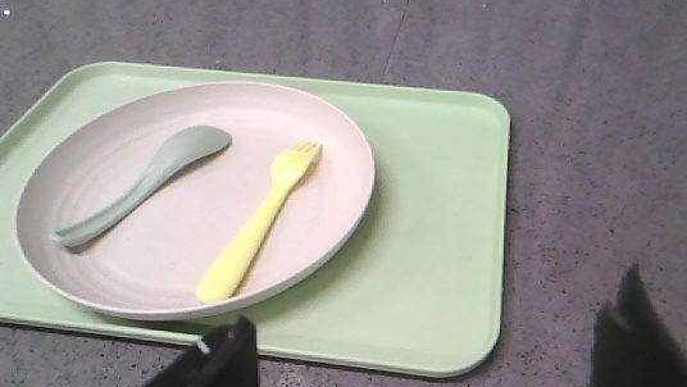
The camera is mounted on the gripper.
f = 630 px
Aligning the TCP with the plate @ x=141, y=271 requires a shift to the left.
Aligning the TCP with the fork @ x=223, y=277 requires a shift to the left.
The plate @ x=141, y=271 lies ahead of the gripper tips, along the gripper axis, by 0.25 m.
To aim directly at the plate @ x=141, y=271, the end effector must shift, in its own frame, down.
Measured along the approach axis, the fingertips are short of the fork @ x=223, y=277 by 0.24 m.
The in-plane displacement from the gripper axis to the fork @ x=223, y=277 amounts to 0.11 m to the left and 0.11 m down.
